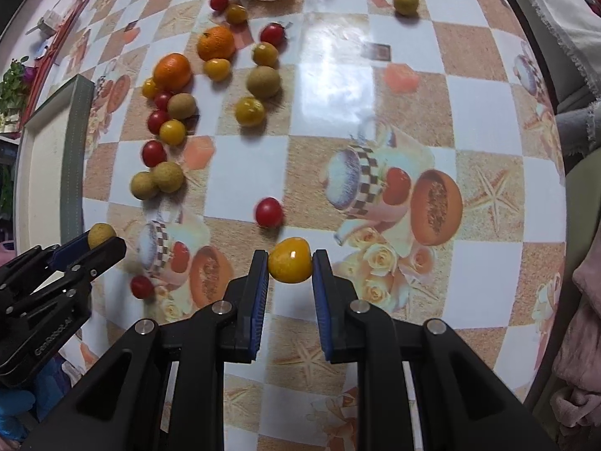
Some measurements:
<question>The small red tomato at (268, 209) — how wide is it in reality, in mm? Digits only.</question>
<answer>19</answer>
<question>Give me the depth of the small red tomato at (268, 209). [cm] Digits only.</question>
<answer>17</answer>
